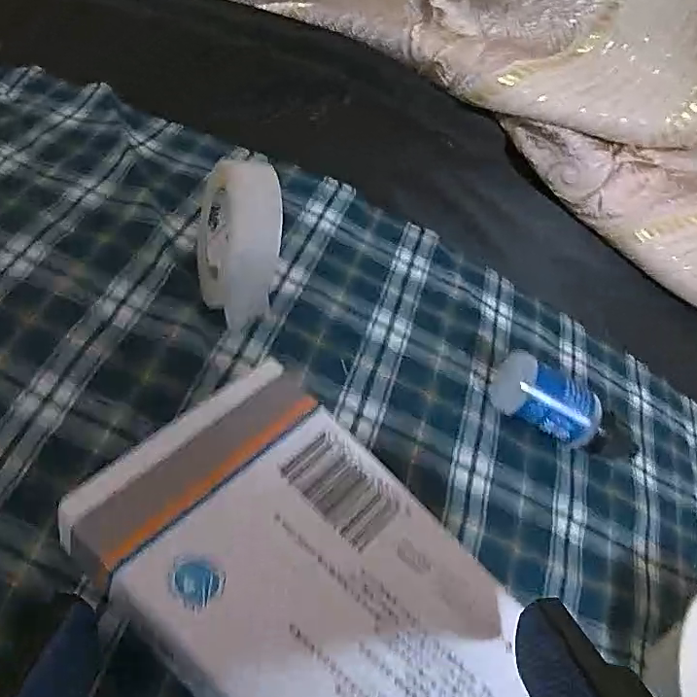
Figure out the length of the barcode at (321, 469). about 2.5 cm
Which one is closer to the lens, the small blue bottle at (532, 390) or the white box at (321, 613), in this image? the white box
